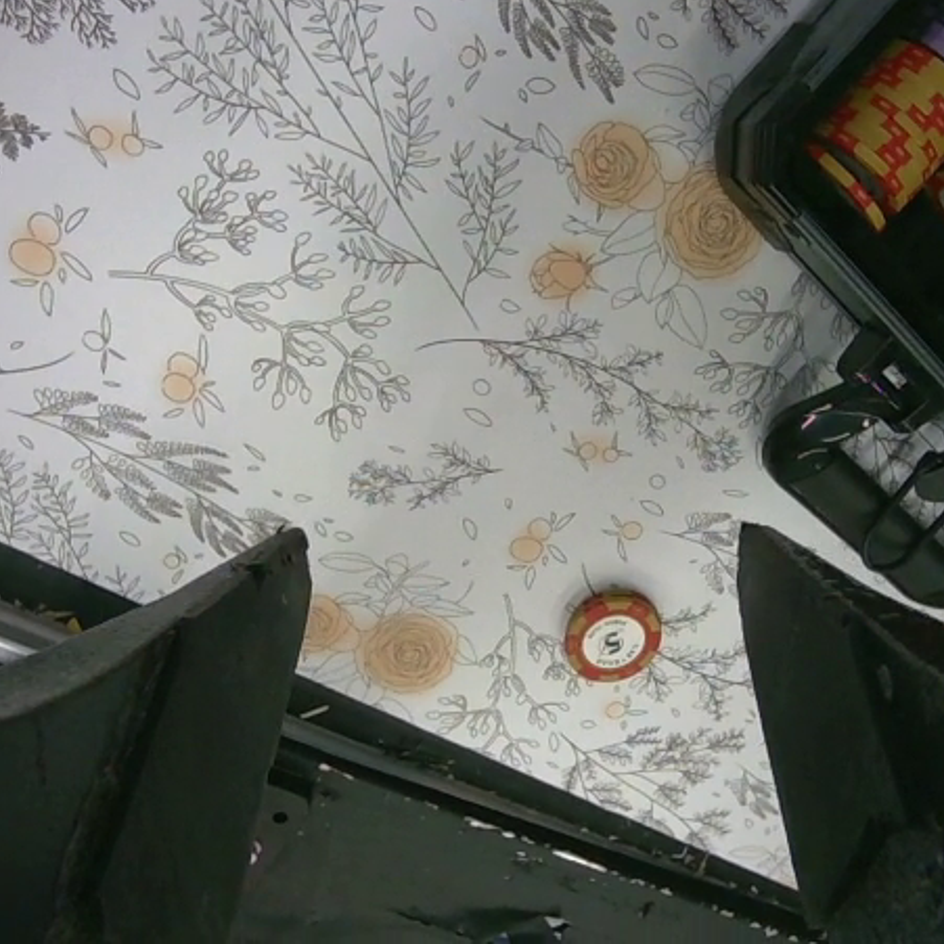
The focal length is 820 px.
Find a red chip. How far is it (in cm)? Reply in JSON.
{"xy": [614, 631], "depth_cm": 33.0}
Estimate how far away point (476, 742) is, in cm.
35.5
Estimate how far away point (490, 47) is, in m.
0.249
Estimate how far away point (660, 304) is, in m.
0.290
